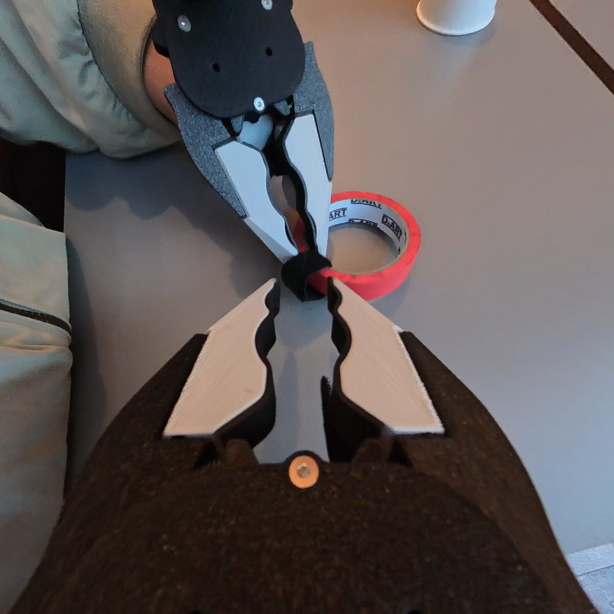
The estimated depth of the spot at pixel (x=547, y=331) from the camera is 204 millimeters.
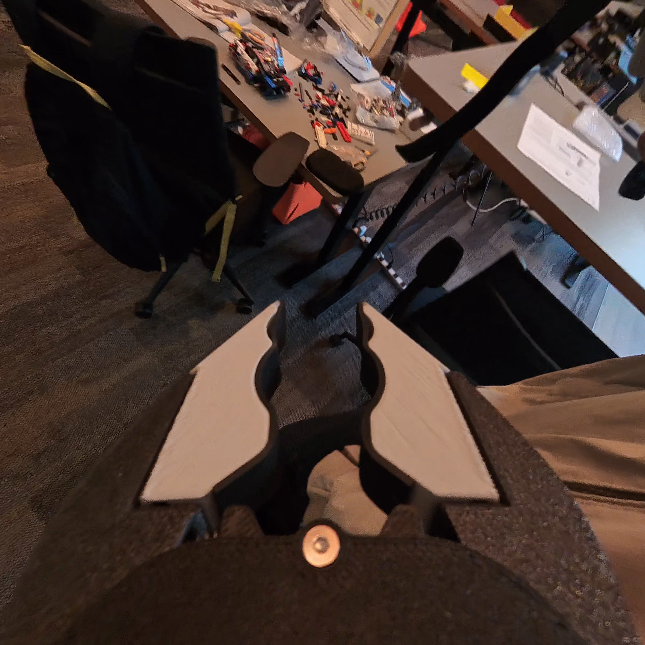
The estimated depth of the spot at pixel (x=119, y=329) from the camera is 1222 millimeters.
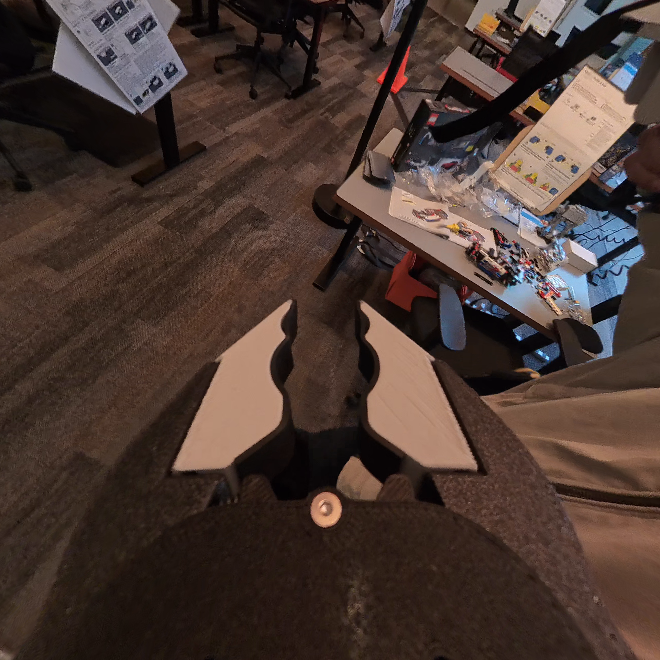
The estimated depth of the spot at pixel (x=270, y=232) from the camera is 1752 millimeters.
